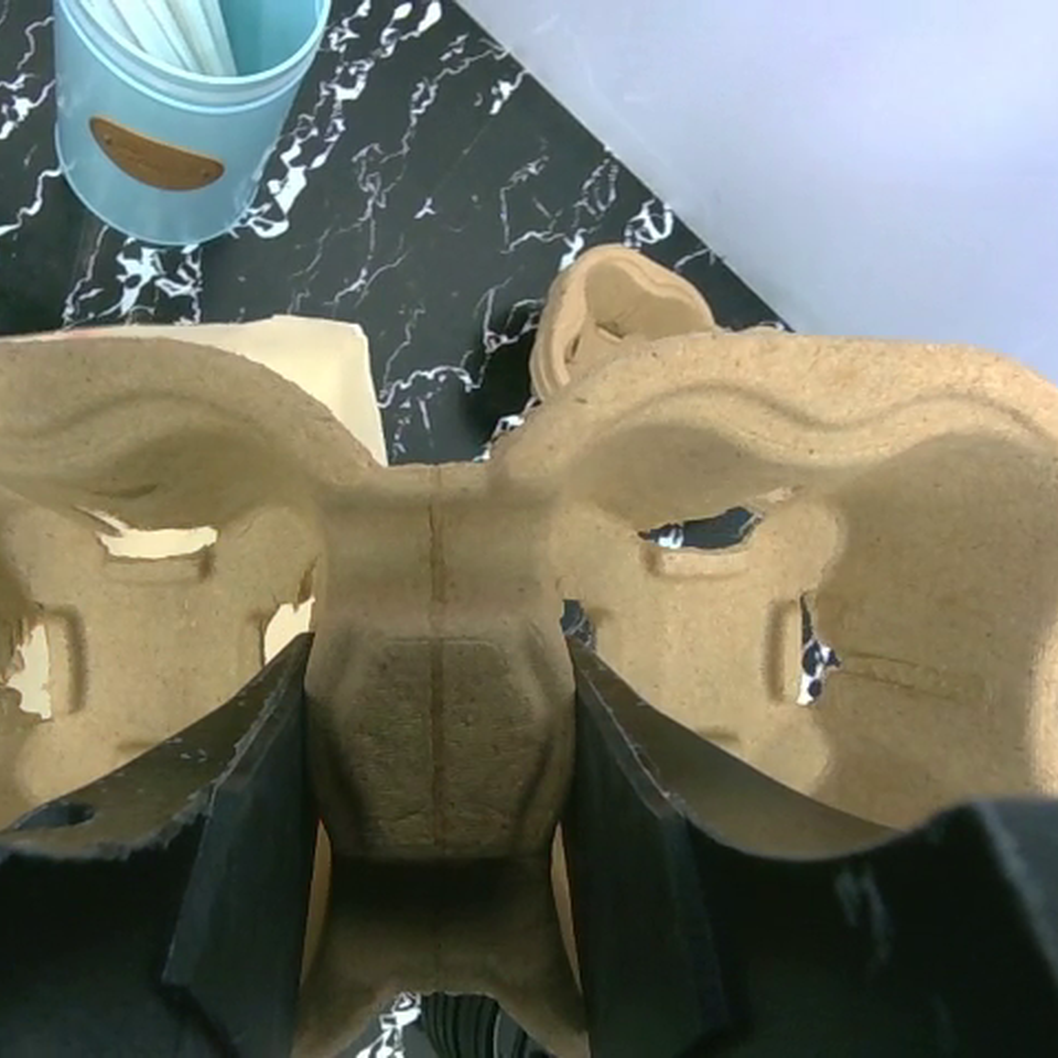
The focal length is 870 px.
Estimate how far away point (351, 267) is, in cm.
50.5
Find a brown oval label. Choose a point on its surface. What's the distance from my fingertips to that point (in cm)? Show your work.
Where the fingertips would meet: at (437, 651), depth ~ 14.9 cm
Brown oval label: at (157, 164), depth ~ 37.8 cm
Ahead = object depth - fingertip depth = 37.8 - 14.9 = 22.9 cm
Right of the fingertips ~ -12.6 cm
Down from the fingertips ~ -18.5 cm
Straight-line distance = sqrt(ahead**2 + right**2 + down**2) = sqrt(22.9**2 + (-12.6)**2 + (-18.5)**2) = 32.0 cm
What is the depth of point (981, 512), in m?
0.13
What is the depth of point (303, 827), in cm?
11.5
